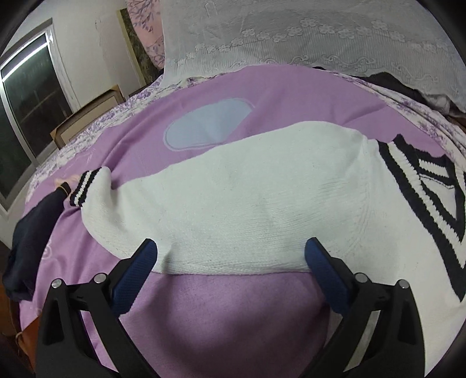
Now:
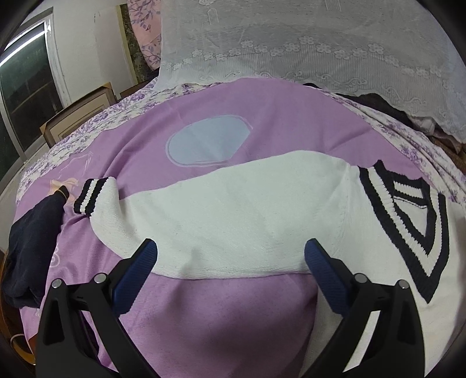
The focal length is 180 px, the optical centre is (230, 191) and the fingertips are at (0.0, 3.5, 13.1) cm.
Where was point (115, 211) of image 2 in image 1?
[104, 200]
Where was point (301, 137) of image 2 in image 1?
[309, 112]
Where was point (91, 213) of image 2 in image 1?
[82, 204]
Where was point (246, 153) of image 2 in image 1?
[246, 130]
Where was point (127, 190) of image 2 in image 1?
[121, 180]
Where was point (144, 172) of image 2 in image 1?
[139, 161]
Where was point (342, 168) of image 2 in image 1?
[358, 140]
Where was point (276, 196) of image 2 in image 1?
[279, 172]
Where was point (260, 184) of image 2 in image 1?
[259, 160]
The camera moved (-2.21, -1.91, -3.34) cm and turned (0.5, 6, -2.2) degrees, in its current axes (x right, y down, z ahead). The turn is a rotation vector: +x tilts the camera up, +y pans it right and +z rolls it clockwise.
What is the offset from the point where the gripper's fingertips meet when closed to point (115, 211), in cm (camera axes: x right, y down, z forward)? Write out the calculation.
Same point in image 1: (104, 200)
Lens distortion: too large to triangulate
Depth by eye ≈ 18.4 cm
Right of the camera ≈ -13.9 cm
Down from the camera ≈ 2.5 cm
From the fingertips = (right, down, depth) − fingertips = (-13.9, 2.5, 18.4) − (0.0, 3.5, 13.1) = (-13.9, -1.0, 5.3) cm
Would the fingertips close on that exact spot? no
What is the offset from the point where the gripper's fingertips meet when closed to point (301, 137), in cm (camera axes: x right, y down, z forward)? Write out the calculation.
Same point in image 1: (309, 112)
Lens distortion: too large to triangulate
Depth by eye ≈ 27.0 cm
Right of the camera ≈ 11.7 cm
Down from the camera ≈ -8.9 cm
From the fingertips = (right, down, depth) − fingertips = (11.7, -8.9, 27.0) − (0.0, 3.5, 13.1) = (11.7, -12.4, 13.9) cm
Would the fingertips close on that exact spot? no
